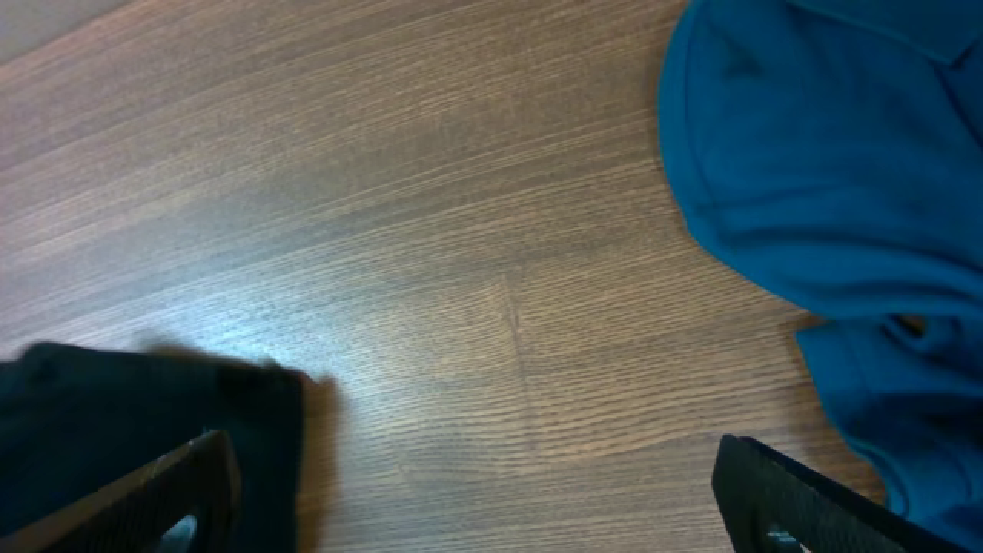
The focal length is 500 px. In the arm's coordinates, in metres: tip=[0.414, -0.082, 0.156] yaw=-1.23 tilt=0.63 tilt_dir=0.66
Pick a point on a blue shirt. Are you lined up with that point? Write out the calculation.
Blue shirt: pixel (820, 91)
Where the gripper would land if lowered straight down: (558, 395)
Gap right in the picture ≈ 0.124 m
Gap up in the picture ≈ 0.142 m
Picture right, in the arm's axes = (cos(yaw), sin(yaw)) = (cos(-1.23), sin(-1.23)) = (0.334, -0.942)
Picture up, in the arm's axes = (-sin(yaw), cos(yaw)) = (0.942, 0.334)
Move = gap right * picture right + gap up * picture up = 0.124 * (0.334, -0.942) + 0.142 * (0.942, 0.334) = (0.175, -0.069) m
New position = tip + move = (0.414, -0.082) + (0.175, -0.069) = (0.589, -0.151) m
Length of the move = sqrt(0.175^2 + (-0.069)^2) = 0.188 m
Lined up (within 0.02 m)? 0.188 >= 0.02, so no
